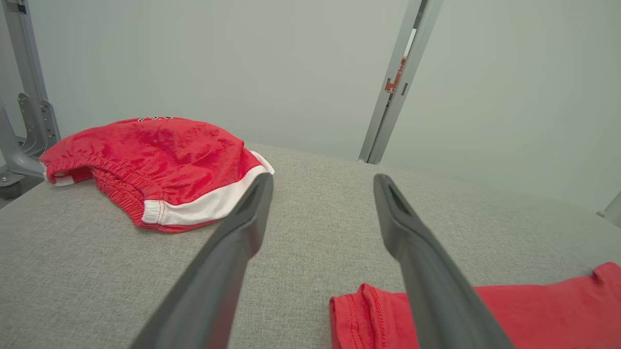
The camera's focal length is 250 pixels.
The z-distance from the camera to the point at x=493, y=210 is 42.6 centimetres.
The estimated depth of the point at x=390, y=48 from the camera is 65.3 centimetres.
The distance from the point at x=89, y=32 to the point at x=94, y=269 is 74.4 centimetres.
Weighing the point at x=365, y=169 against the point at x=427, y=63 for camera distance, the nearer is the point at x=365, y=169.
Seen from the camera, the point at x=89, y=32 lies at a depth of 63.4 centimetres.
